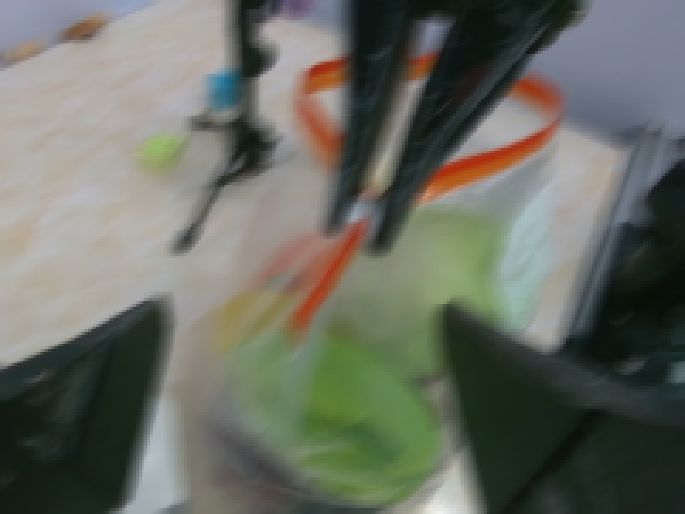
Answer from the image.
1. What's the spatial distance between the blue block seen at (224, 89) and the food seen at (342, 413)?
Approximately 466 mm.
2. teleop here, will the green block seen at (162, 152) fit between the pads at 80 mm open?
Yes.
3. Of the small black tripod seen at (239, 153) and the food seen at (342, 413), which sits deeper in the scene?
The small black tripod.
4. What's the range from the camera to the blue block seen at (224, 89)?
Approximately 564 mm.
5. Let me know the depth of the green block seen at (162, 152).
Approximately 490 mm.
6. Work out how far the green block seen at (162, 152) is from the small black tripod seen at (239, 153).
Approximately 94 mm.
